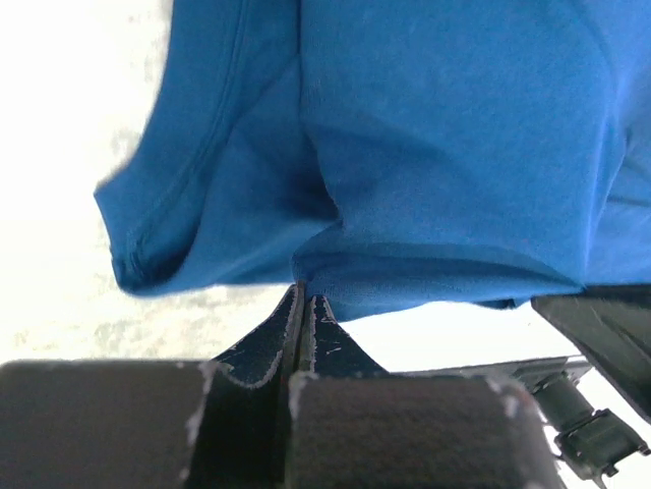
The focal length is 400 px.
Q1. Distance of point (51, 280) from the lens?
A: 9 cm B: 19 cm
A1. B

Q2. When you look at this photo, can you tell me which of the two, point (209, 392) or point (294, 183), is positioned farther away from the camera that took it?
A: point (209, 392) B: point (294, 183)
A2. B

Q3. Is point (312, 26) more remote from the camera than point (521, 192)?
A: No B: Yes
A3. A

